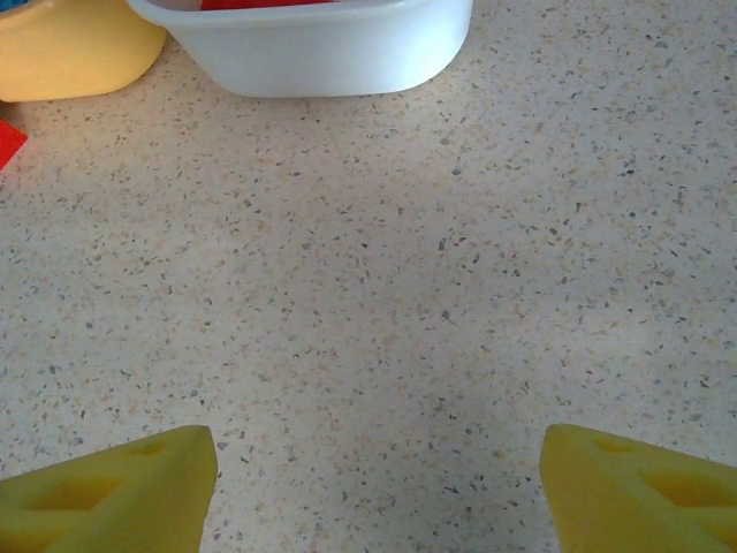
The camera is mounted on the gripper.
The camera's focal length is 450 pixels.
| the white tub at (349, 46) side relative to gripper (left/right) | Left. |
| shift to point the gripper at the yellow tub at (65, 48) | Left 14.5 centimeters and up 7.7 centimeters. |
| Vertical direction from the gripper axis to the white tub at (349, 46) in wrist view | Up. |
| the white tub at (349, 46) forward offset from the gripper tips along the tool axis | 13.9 centimeters. |
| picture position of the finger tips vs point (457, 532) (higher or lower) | Higher. |
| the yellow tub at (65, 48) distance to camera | 20.8 centimeters. |
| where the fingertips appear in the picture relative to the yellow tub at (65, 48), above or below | Below. |
